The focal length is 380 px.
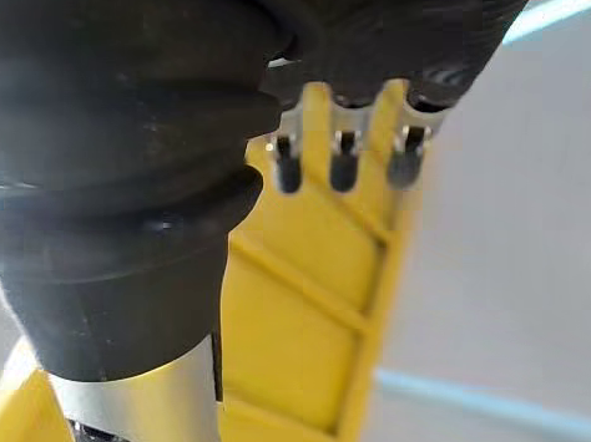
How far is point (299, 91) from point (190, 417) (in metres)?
0.09

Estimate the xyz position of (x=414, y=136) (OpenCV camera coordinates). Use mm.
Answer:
(49, -35, 154)

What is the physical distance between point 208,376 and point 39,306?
4.0 cm

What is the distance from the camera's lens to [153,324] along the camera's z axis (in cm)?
7.0

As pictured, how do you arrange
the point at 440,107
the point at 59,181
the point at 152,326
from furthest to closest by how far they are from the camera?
the point at 440,107 > the point at 152,326 > the point at 59,181

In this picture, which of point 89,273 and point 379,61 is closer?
point 89,273

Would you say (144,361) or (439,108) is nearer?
(144,361)

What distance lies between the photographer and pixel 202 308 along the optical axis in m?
0.08

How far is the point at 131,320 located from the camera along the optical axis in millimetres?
67

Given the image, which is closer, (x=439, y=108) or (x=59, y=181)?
(x=59, y=181)

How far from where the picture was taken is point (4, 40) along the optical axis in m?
0.04

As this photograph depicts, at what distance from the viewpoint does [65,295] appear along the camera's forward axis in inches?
2.47

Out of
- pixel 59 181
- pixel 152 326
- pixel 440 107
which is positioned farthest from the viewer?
pixel 440 107

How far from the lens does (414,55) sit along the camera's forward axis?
90 mm

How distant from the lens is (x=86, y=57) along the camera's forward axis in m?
0.04

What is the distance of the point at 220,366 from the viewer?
0.10m

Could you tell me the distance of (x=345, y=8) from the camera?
0.228 ft

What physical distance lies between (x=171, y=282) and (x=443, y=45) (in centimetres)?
7.8

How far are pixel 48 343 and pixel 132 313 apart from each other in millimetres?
17

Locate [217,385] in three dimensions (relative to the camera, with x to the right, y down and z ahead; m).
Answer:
(-0.021, 0.045, 0.103)

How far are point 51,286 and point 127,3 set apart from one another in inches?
1.81

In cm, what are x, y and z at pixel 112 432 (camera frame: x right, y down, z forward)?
(-3.9, 4.5, 7.9)

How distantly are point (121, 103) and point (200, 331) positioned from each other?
0.05 metres
